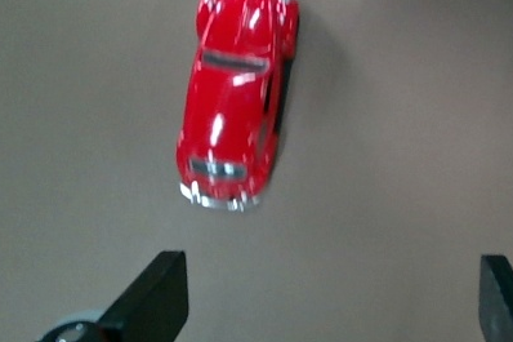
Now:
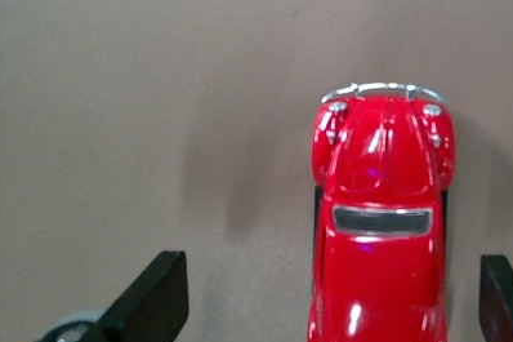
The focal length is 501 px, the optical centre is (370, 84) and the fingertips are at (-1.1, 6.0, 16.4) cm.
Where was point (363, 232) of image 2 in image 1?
[220, 68]
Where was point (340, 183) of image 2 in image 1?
[210, 36]
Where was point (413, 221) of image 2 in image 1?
[255, 65]
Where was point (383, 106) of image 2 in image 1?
out of view
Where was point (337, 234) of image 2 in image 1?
[203, 68]
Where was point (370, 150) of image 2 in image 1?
[234, 17]
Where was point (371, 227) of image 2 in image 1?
[226, 65]
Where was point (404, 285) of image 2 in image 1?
[241, 106]
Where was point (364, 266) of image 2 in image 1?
[217, 89]
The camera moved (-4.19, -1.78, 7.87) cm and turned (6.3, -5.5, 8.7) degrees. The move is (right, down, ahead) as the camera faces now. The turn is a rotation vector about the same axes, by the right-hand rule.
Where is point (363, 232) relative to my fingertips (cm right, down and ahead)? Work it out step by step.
Match in image 1: (220, 68)
Lens distortion: small
With the camera's turn undone = (220, 68) rotated by (-6.3, 5.5, -8.7) degrees = (274, 142)
Shift in y = 142 - 232 = -90 px
Pixels from centre = 142 - 84 = 58 px
Depth = (focal length × move down - pixels from centre × move ahead) / shift = (501 × (-1.78) - 58 × 7.87) / (-90) = (-891.78 - 456.46) / (-90) = -1348.24 / (-90) = 15.0 cm
Right of the camera = (x - centre x) × depth / focal length = (363 - 370) × 15.0 / 501 = -0.2 cm
Down from the camera = (y - centre y) × depth / focal length = (232 - 84) × 15.0 / 501 = 4.4 cm
Offset = (right, down, depth) - fingertips = (-0.2, 4.4, 15.0) - (-1.1, 6.0, 16.4) = (0.9, -1.6, -1.4) cm
Between the fingers? maybe
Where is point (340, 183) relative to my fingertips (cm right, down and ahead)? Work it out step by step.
Match in image 1: (210, 36)
Lens distortion: small
With the camera's turn undone = (210, 36) rotated by (-6.3, 5.5, -8.7) degrees = (261, 112)
Shift in x = 261 - 340 = -79 px
Pixels from centre = 261 - 370 = -109 px
Depth = (focal length × move right - pixels from centre × move ahead) / shift = (501 × (-4.19) - (-109) × 7.87) / (-79) = (-2099.19 - (-857.83)) / (-79) = -1241.36 / (-79) = 15.7 cm
Right of the camera = (x - centre x) × depth / focal length = (340 - 370) × 15.7 / 501 = -0.9 cm
Down from the camera = (y - centre y) × depth / focal length = (183 - 84) × 15.7 / 501 = 3.1 cm
Offset = (right, down, depth) - fingertips = (-0.9, 3.1, 15.7) - (-1.1, 6.0, 16.4) = (0.2, -2.9, -0.7) cm
Between the fingers? no
